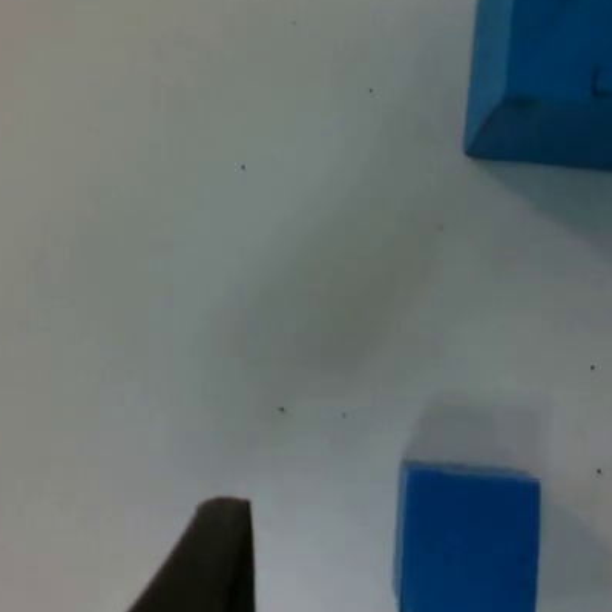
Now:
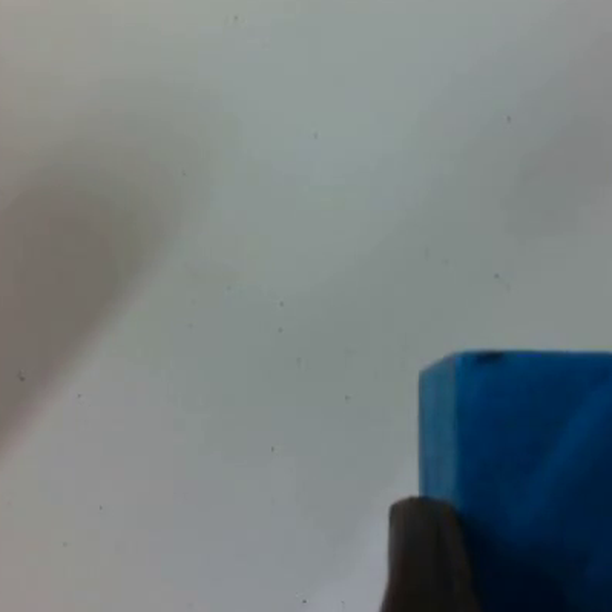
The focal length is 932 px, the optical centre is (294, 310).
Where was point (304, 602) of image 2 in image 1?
[265, 424]
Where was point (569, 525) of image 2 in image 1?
moved
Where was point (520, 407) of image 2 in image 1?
moved
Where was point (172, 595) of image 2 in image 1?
[50, 405]
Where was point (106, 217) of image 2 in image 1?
out of view
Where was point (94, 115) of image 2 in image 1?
out of view
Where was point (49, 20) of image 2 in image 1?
out of view
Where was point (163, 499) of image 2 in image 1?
[40, 252]
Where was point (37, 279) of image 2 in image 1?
out of view
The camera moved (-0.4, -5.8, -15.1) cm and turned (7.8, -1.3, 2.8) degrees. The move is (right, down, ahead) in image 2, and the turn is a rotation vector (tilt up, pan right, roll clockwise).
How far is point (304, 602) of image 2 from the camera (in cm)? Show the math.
Same point in image 1: (265, 424)
Lens distortion: small
Corrected for the turn = (265, 424) rotated by (-7.8, 1.3, -2.8) degrees = (295, 556)
Disparity in y = 556 − 602 = -46 px
Pixels from centre = 556 − 310 = 246 px
Depth = (focal length × move down − pixels from centre × move ahead) ÷ disparity = (932 × (-5.8) − 246 × (-15.1)) ÷ (-46) = (-5405.6 − (-3714.6)) ÷ (-46) = -1691 ÷ (-46) = 36.8 cm
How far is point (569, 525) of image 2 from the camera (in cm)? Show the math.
Same point in image 1: it moved, so can't triangulate
Depth by eye ≈ 11.1 cm
